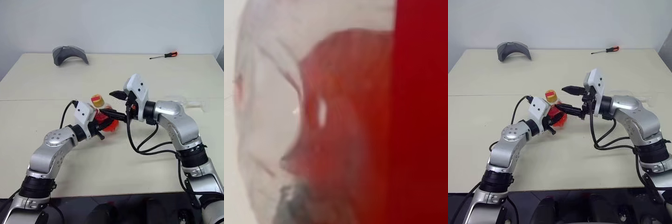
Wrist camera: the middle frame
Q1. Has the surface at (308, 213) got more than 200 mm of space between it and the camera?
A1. no

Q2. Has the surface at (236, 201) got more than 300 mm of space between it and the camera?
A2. no

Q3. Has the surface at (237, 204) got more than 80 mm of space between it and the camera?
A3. yes

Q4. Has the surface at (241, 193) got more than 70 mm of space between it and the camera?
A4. yes

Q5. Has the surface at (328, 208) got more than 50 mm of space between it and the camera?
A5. yes

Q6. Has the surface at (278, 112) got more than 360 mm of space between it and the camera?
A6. no

